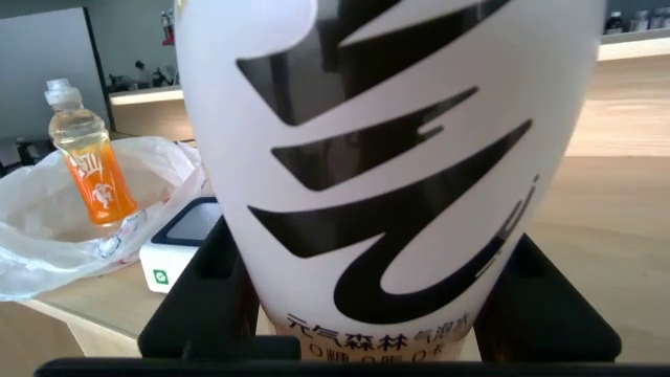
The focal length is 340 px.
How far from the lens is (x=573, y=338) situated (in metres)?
0.065

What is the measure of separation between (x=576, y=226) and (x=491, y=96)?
39.4 cm

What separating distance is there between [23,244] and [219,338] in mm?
535

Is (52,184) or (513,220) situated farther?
(52,184)

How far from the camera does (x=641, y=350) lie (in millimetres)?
233

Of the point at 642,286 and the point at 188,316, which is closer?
the point at 188,316

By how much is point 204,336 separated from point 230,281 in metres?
0.015

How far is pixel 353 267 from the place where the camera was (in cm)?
6.1

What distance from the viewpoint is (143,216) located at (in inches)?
17.63

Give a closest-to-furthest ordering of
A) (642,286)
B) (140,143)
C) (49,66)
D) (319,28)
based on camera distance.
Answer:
(319,28)
(642,286)
(140,143)
(49,66)

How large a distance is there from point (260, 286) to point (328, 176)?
0.128 feet

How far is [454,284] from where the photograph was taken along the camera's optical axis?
66 mm

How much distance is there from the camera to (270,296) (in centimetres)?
7.6

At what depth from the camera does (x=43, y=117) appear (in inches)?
35.53

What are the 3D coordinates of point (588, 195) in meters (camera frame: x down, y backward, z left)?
(0.009, -0.405, -0.304)

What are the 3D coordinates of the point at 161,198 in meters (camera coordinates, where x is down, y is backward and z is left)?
(0.020, -0.628, 0.318)

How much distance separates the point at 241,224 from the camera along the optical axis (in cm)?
6.6

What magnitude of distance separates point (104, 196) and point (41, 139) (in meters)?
0.617

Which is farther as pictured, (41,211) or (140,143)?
(140,143)

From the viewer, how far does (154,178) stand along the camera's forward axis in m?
0.620

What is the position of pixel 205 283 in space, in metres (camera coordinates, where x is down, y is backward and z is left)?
(0.022, -0.078, 0.029)

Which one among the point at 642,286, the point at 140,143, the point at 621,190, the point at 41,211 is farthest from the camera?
the point at 140,143

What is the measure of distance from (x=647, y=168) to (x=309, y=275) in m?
0.546
